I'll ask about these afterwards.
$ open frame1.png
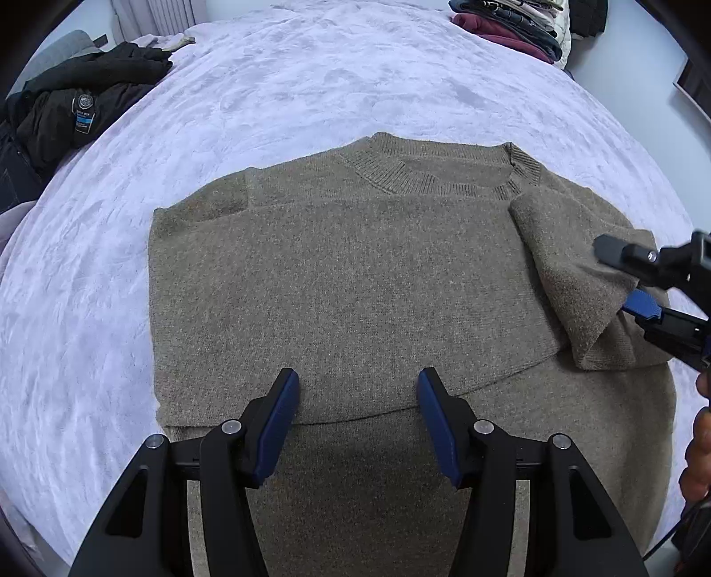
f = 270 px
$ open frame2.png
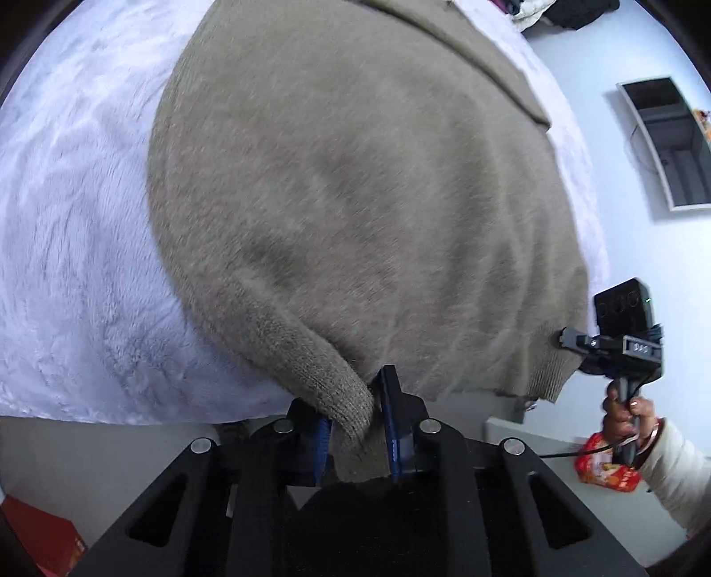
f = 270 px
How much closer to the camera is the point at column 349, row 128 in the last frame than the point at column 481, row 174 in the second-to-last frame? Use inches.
3.4 in.
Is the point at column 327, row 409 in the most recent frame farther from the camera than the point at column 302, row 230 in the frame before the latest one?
No.
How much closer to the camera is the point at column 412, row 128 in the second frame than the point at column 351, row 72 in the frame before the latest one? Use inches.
5.2 in.
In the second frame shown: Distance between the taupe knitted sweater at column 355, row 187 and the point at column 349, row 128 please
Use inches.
Roughly 1.1 in.
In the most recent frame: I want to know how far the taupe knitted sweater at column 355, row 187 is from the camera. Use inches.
Roughly 4.3 in.
